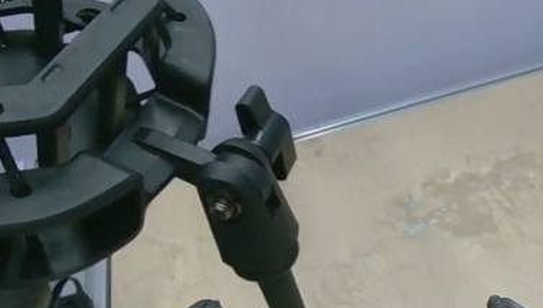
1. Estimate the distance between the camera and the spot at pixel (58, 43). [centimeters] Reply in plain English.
The distance from the camera to the spot at pixel (58, 43) comes out to 21 centimeters.
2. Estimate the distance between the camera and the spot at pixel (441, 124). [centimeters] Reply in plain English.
The distance from the camera to the spot at pixel (441, 124) comes out to 59 centimeters.
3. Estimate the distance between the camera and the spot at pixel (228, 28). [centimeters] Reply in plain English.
The distance from the camera to the spot at pixel (228, 28) comes out to 62 centimeters.
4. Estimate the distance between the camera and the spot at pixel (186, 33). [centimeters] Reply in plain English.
The distance from the camera to the spot at pixel (186, 33) comes out to 18 centimeters.
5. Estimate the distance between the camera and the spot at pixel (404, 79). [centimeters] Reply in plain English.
The distance from the camera to the spot at pixel (404, 79) comes out to 68 centimeters.
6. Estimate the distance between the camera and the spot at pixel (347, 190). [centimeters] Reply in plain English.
The distance from the camera to the spot at pixel (347, 190) comes out to 55 centimeters.
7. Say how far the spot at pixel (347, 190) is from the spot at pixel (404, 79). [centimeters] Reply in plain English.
The direct distance between the spot at pixel (347, 190) and the spot at pixel (404, 79) works out to 19 centimeters.
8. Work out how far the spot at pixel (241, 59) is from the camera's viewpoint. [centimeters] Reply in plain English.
The distance from the camera to the spot at pixel (241, 59) is 64 centimeters.
